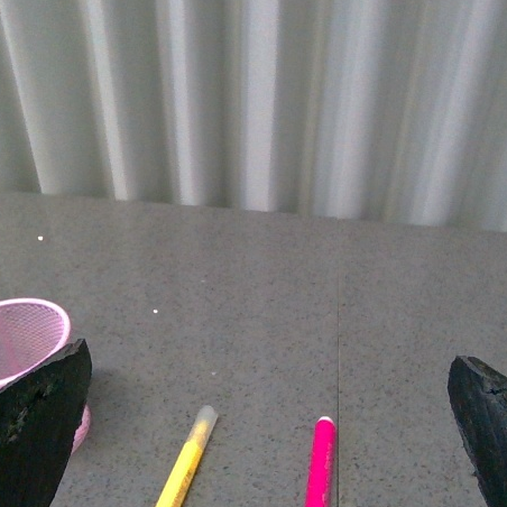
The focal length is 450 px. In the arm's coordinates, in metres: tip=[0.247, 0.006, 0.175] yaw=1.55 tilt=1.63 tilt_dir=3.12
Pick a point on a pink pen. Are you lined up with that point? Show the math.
Pink pen: at (325, 430)
Spot straight below the gripper: below the image
Error right in the image ≈ 0.056 m
Error up in the image ≈ 0.167 m
Image right, in the arm's axes = (cos(yaw), sin(yaw)) = (cos(1.55), sin(1.55)) = (0.021, 1.000)
Image up, in the arm's axes = (-sin(yaw), cos(yaw)) = (-1.000, 0.021)
Move = error right * image right + error up * image up = 0.056 * (0.021, 1.000) + 0.167 * (-1.000, 0.021) = (-0.166, 0.060) m
Goal = tip + move = (0.247, 0.006) + (-0.166, 0.060) = (0.081, 0.066) m
Length of the move = sqrt((-0.166)^2 + 0.060^2) = 0.177 m
Lined up (within 0.02 m)? 0.177 >= 0.02, so no
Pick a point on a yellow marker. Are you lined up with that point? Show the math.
Yellow marker: at (183, 475)
Spot straight below the gripper: below the image
Error right in the image ≈ -0.050 m
Error up in the image ≈ 0.129 m
Image right, in the arm's axes = (cos(yaw), sin(yaw)) = (cos(1.55), sin(1.55)) = (0.021, 1.000)
Image up, in the arm's axes = (-sin(yaw), cos(yaw)) = (-1.000, 0.021)
Move = error right * image right + error up * image up = -0.050 * (0.021, 1.000) + 0.129 * (-1.000, 0.021) = (-0.130, -0.047) m
Goal = tip + move = (0.247, 0.006) + (-0.130, -0.047) = (0.117, -0.041) m
Length of the move = sqrt((-0.130)^2 + (-0.047)^2) = 0.138 m
Lined up (within 0.02 m)? 0.138 >= 0.02, so no
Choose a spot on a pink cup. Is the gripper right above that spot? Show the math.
Pink cup: at (3, 338)
Spot straight below the gripper: below the image
Error right in the image ≈ -0.189 m
Error up in the image ≈ 0.199 m
Image right, in the arm's axes = (cos(yaw), sin(yaw)) = (cos(1.55), sin(1.55)) = (0.021, 1.000)
Image up, in the arm's axes = (-sin(yaw), cos(yaw)) = (-1.000, 0.021)
Move = error right * image right + error up * image up = -0.189 * (0.021, 1.000) + 0.199 * (-1.000, 0.021) = (-0.203, -0.185) m
Goal = tip + move = (0.247, 0.006) + (-0.203, -0.185) = (0.044, -0.179) m
Length of the move = sqrt((-0.203)^2 + (-0.185)^2) = 0.275 m
Lined up (within 0.02 m)? 0.275 >= 0.02, so no
